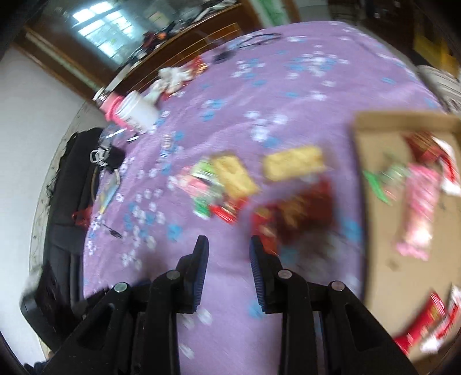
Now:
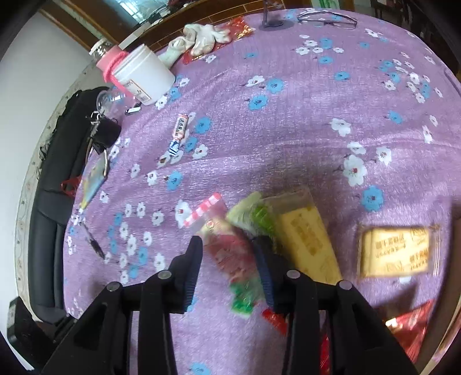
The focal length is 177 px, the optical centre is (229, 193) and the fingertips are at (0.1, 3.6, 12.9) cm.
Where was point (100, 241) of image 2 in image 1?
[118, 227]
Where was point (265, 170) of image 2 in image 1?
[211, 147]
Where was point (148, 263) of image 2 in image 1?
[154, 222]
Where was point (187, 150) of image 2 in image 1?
[171, 151]
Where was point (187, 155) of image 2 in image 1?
[172, 154]
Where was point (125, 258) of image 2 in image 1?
[138, 227]
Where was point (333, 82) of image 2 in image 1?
[253, 89]
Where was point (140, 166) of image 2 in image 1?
[143, 170]
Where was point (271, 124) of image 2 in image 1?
[214, 125]
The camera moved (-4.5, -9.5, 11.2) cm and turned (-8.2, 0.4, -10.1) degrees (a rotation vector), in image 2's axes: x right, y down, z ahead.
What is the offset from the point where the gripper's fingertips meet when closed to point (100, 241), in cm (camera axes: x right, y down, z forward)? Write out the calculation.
In image 1: (118, 227)
Lens distortion: too large to triangulate
Estimated depth ≈ 23.0 cm
Right of the camera ≈ -21.3 cm
Down from the camera ≈ 7.8 cm
From the fingertips = (right, down, depth) - fingertips = (-21.3, 7.8, 23.0) - (0.1, 3.6, 12.9) = (-21.4, 4.2, 10.1) cm
If I closed now, would that point be between the fingertips? no
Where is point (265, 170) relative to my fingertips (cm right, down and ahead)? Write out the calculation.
In image 1: (211, 147)
Lens distortion: small
With the camera's turn undone = (211, 147) rotated by (8.2, -0.4, 10.1) degrees = (220, 116)
Disparity in y = 116 - 170 = -54 px
Pixels from centre = 116 - 193 = -77 px
Depth = (focal length * move down - pixels from centre * move ahead) / disparity = (177 * (-9.5) - (-77) * 11.2) / (-54) = (-1681.5 - (-862.4)) / (-54) = -819.1 / (-54) = 15.2 cm
Right of the camera = (x - centre x) * depth / focal length = (265 - 229) * 15.2 / 177 = 3.1 cm
Down from the camera = (y - centre y) * depth / focal length = (170 - 193) * 15.2 / 177 = -2.0 cm
From the fingertips = (right, down, depth) - fingertips = (3.1, -2.0, 15.2) - (0.1, 3.6, 12.9) = (3.0, -5.6, 2.3) cm
If I closed now, would that point be between the fingertips? no
